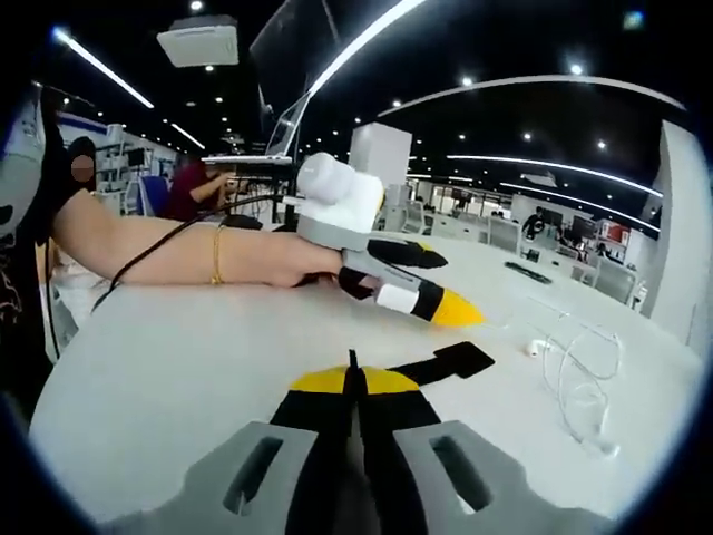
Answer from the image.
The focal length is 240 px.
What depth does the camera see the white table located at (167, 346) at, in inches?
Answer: 4.6in.
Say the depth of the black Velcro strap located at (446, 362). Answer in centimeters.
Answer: 15.3cm.
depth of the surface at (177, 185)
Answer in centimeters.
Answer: 121.2cm.
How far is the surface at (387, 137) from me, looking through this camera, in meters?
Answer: 4.223m.
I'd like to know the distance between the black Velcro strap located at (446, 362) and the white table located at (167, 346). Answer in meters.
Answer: 0.198m.
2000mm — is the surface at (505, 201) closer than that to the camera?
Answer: No.
